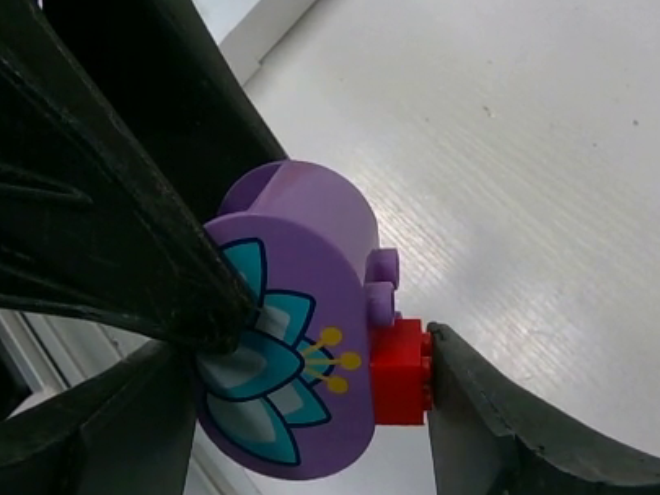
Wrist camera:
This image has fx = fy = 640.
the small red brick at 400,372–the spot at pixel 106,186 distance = 0.063 metres
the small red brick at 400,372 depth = 0.122 metres
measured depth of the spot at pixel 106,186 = 0.109 metres
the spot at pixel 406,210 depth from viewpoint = 0.361 metres
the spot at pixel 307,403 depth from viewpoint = 0.128 metres
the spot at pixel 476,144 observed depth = 0.356 metres
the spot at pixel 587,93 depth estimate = 0.342 metres
